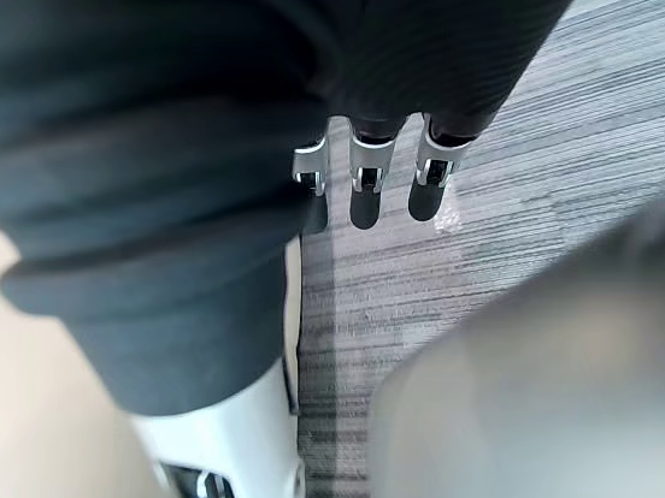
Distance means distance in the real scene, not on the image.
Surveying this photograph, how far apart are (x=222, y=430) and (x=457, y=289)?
437 millimetres

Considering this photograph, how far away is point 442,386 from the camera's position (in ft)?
0.602

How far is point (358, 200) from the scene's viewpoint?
16.8cm

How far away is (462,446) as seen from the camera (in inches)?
6.41

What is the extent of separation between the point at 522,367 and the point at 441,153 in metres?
0.106

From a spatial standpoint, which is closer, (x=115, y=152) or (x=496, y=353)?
(x=115, y=152)

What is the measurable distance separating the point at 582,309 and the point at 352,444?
38.1 cm

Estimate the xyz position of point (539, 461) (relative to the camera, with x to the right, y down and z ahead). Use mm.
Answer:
(84, 87, 146)

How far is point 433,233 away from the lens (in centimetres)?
50.9

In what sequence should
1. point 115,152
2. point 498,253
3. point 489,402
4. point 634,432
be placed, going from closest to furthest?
point 115,152 → point 634,432 → point 489,402 → point 498,253

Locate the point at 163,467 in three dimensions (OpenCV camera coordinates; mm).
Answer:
(-37, 48, 80)

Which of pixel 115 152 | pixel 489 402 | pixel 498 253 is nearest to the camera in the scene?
pixel 115 152

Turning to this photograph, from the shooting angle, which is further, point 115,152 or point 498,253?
point 498,253

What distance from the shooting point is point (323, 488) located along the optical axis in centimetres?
46.0

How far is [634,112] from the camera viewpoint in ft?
1.487

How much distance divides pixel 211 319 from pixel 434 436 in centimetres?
15.1

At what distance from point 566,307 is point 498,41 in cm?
14.6

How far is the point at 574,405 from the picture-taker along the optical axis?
0.487ft

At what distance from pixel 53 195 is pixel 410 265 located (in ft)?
1.588

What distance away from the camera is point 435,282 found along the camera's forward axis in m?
0.485

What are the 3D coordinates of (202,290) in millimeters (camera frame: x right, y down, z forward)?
(-21, 7, 60)

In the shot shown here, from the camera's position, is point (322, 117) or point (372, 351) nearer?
point (322, 117)

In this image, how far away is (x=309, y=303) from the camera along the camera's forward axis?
0.553 meters
